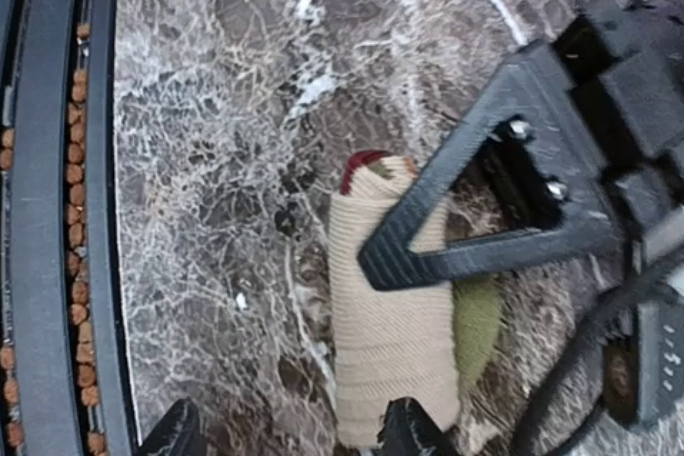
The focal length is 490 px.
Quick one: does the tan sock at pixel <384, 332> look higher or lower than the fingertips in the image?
Higher.
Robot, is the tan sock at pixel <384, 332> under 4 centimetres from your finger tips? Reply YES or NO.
NO.
